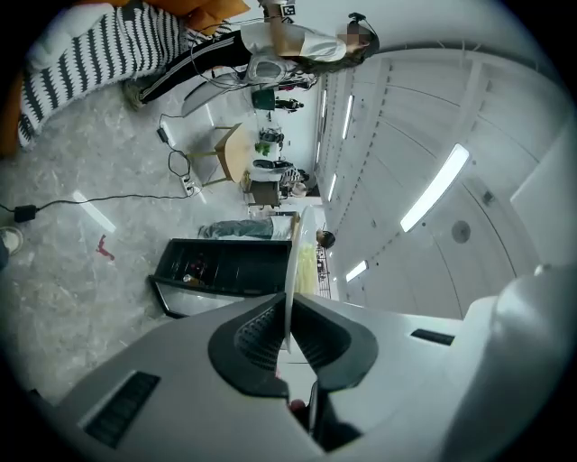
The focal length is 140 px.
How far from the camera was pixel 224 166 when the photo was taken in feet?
3.86

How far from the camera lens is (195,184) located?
1250mm

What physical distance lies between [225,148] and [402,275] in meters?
2.91

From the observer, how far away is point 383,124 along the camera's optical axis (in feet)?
6.20

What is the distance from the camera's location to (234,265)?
895mm

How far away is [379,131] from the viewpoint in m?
2.07

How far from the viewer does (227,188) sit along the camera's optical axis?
206.4 centimetres

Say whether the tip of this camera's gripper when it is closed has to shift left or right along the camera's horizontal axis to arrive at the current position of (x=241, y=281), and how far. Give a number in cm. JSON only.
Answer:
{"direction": "left", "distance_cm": 30.8}

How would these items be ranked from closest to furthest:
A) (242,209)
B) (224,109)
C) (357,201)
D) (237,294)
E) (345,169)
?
(237,294) → (224,109) → (242,209) → (357,201) → (345,169)

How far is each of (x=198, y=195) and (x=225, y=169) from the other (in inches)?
18.19

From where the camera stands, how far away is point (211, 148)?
1.48 metres

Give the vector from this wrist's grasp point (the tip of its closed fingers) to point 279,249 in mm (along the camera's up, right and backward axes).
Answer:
(-90, -65, -822)

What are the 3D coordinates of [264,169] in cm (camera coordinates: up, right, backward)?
(127.2, -48.4, -275.7)

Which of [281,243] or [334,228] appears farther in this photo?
[334,228]

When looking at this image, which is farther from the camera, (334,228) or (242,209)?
(334,228)

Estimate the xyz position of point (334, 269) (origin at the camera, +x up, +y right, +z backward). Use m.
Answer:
(-1.472, 1.687, -4.677)

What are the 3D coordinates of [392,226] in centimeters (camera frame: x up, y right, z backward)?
(4.7, 185.1, -205.3)

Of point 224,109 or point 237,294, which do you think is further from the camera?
point 224,109

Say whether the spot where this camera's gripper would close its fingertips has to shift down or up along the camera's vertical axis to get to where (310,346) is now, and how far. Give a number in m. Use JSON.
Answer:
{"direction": "down", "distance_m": 0.028}

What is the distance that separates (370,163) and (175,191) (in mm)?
3427

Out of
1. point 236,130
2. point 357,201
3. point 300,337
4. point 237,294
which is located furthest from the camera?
point 357,201

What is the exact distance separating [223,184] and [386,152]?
291.9cm

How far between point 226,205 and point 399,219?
281.9cm

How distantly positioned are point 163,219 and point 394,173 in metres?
3.14

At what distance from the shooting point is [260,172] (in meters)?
2.88

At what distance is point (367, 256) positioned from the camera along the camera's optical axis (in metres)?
2.86

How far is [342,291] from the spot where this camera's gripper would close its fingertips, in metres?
4.79
